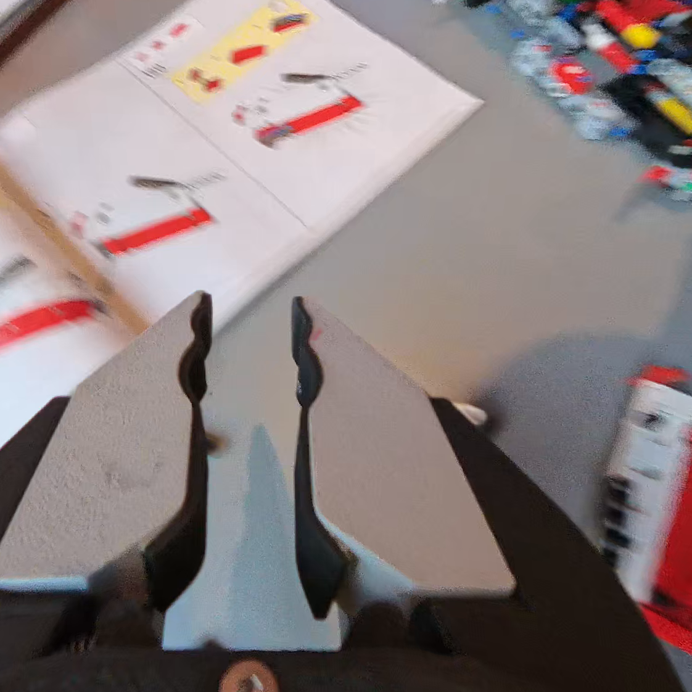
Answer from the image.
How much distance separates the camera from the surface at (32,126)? about 27 cm
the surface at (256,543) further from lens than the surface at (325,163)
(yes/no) no
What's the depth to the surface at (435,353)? about 26 cm
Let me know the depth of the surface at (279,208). about 28 cm
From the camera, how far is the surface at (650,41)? about 31 cm
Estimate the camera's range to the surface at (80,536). about 6 cm
